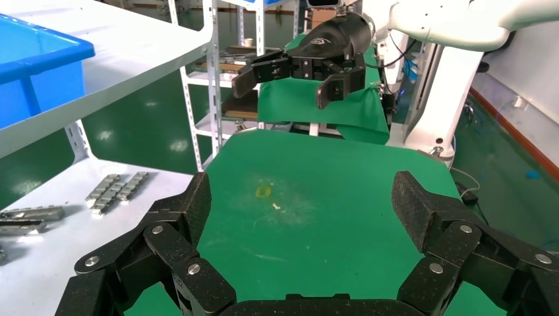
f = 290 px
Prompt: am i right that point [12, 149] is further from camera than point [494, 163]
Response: no

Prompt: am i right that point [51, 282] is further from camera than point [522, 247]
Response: yes

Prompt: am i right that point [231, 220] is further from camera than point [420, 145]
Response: no

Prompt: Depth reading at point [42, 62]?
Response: 26.7 centimeters

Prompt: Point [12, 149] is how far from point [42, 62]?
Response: 8.7 centimeters

